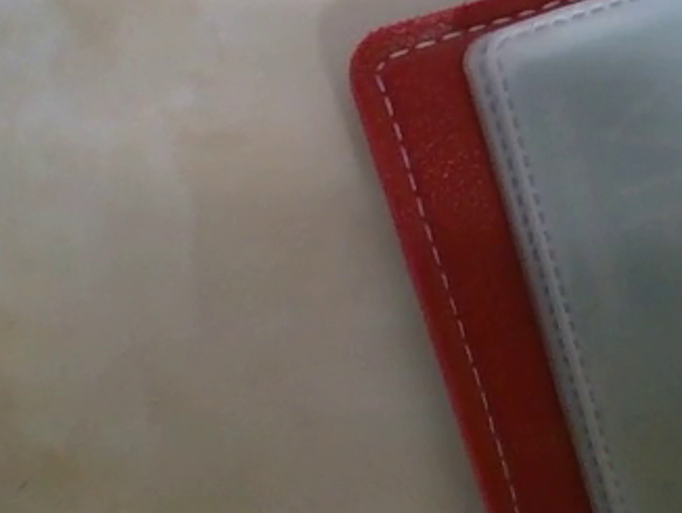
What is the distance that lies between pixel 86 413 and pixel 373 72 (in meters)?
0.053

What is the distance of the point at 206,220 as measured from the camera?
97 millimetres

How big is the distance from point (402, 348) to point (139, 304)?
32 millimetres

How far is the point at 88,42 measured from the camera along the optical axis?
0.306ft

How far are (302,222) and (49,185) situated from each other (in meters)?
0.030

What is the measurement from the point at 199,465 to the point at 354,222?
0.035 m

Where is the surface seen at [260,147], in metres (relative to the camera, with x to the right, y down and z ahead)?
(-0.009, -0.013, 0.096)

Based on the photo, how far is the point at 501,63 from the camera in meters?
0.092

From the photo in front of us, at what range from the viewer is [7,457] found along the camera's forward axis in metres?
0.102

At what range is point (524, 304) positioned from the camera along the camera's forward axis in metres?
0.098

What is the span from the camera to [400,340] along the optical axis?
0.332 feet

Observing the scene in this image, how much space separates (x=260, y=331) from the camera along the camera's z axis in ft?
0.329

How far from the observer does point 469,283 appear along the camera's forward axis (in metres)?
0.098

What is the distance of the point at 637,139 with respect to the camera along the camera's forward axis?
0.094 m

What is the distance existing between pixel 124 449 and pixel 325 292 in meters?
0.031

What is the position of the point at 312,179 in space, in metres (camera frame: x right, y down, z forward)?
(-0.003, -0.009, 0.097)

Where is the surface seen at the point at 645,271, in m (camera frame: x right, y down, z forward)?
(0.036, 0.002, 0.097)
